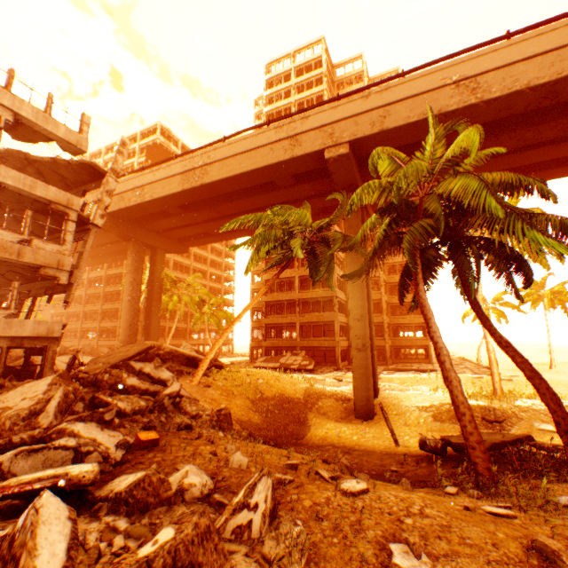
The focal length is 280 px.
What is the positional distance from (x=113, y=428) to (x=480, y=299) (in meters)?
22.5

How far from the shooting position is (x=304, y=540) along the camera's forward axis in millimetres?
3432

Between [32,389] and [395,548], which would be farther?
[32,389]

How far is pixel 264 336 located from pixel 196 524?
115 feet

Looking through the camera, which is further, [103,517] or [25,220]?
[25,220]

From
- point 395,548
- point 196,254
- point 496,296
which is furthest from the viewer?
point 196,254

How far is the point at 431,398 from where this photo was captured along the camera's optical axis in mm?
19375

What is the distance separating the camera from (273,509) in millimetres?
4008

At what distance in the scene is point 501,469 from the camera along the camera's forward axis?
339 inches

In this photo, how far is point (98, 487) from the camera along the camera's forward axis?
4844mm

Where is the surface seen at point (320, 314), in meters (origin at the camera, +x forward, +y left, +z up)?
(35.09, -4.55, -3.78)

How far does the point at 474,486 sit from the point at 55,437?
923 cm

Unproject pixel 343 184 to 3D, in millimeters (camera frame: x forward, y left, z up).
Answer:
(20922, -4348, 7355)

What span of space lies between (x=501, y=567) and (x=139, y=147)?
64.3 metres

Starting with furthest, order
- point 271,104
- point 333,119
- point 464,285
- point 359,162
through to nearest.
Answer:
point 271,104, point 359,162, point 333,119, point 464,285

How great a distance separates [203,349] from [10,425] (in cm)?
5202

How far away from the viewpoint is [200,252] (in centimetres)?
5803

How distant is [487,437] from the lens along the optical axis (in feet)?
39.3

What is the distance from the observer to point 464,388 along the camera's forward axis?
2241 cm

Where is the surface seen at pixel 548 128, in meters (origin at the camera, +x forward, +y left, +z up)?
(17.41, -16.18, 9.55)

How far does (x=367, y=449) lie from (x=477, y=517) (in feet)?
32.7

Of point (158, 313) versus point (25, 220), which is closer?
point (25, 220)

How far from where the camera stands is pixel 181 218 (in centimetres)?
2953
